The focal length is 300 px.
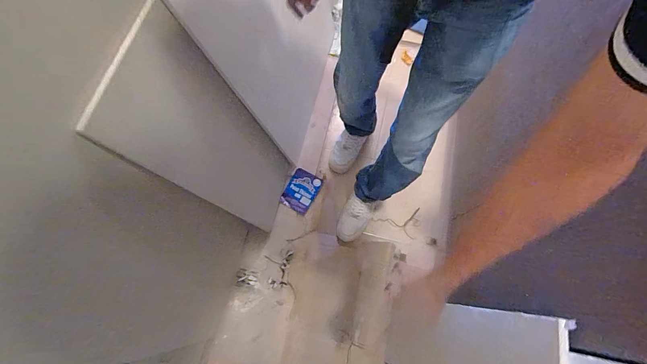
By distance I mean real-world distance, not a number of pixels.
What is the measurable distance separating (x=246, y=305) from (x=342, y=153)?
635mm

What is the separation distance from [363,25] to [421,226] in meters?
0.73

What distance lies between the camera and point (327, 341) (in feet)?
3.09

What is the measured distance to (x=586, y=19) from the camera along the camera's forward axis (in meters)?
0.58

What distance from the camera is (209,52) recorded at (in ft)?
2.04

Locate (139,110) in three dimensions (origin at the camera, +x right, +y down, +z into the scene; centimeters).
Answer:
(-33.2, -12.8, 53.7)

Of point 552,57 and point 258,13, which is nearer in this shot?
point 552,57

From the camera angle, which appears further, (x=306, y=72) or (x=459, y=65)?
(x=306, y=72)

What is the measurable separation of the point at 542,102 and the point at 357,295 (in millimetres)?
745

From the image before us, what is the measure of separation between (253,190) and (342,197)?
1.082 ft

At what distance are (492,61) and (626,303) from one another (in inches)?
15.48

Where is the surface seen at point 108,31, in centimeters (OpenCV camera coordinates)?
(-31.9, -22.3, 44.2)

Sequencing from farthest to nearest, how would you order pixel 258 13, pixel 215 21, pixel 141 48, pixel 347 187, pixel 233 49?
pixel 347 187
pixel 258 13
pixel 233 49
pixel 215 21
pixel 141 48

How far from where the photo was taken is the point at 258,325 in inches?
39.10

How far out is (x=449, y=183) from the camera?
3.557 ft

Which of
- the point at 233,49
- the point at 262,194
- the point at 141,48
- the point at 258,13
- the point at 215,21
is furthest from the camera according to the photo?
the point at 262,194

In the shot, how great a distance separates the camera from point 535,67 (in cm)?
67.4

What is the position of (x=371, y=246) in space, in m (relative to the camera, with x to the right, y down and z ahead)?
(0.170, 0.227, 1.054)

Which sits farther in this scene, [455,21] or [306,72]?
[306,72]

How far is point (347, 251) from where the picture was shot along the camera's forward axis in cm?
104.3

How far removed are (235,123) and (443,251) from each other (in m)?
0.78

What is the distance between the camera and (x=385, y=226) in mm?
1078

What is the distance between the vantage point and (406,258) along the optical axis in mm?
1025
